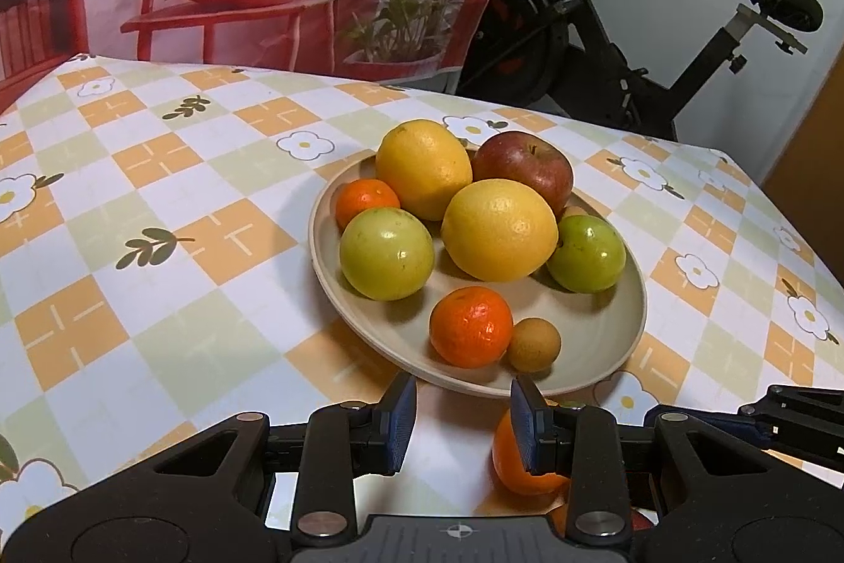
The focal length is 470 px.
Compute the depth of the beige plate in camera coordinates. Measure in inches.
Depth: 10.3 inches.
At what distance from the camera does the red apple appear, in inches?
10.9 inches from the camera.
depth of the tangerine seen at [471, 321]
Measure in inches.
The tangerine seen at [471, 321] sits about 8.1 inches away.
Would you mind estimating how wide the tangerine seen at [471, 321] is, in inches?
I'd say 1.5 inches.
